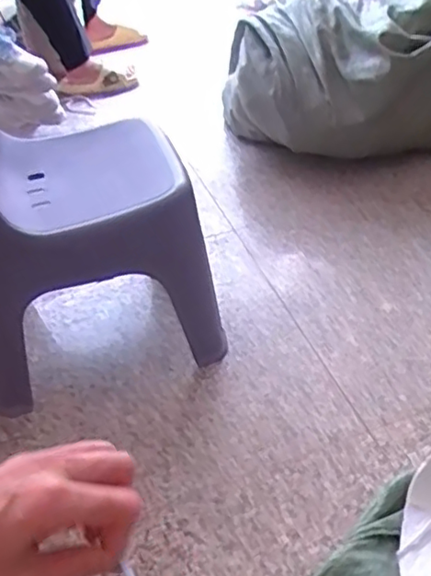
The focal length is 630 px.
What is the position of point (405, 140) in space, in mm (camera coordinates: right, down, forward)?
(464, -360, 1506)

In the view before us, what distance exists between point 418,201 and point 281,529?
0.888m

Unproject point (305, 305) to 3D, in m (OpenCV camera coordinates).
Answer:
(0.176, 0.035, 1.214)

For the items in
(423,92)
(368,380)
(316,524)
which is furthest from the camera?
(423,92)

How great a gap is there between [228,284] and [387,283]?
1.073 feet

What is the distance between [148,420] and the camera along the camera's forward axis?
1.029 meters

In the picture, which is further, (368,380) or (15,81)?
(15,81)

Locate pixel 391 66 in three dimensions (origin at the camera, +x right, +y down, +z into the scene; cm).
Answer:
(39.8, -50.1, 140.5)

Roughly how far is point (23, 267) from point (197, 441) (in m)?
0.378

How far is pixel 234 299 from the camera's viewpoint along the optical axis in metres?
1.229

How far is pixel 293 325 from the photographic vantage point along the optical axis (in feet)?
3.847

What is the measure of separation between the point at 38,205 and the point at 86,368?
11.95 inches

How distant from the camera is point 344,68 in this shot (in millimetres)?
1450

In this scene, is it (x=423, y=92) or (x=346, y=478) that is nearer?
(x=346, y=478)

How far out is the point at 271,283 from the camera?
1.275m

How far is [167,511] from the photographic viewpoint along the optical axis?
0.893 m

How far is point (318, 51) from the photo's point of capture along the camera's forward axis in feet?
4.979

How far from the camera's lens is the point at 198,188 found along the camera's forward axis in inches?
58.12

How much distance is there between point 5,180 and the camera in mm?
1006

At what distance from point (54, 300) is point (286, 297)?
0.442m

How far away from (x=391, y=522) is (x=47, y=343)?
0.682 metres

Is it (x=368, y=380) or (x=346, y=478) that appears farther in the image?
(x=368, y=380)

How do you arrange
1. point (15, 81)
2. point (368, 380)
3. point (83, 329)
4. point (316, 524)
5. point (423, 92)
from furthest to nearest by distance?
1. point (15, 81)
2. point (423, 92)
3. point (83, 329)
4. point (368, 380)
5. point (316, 524)
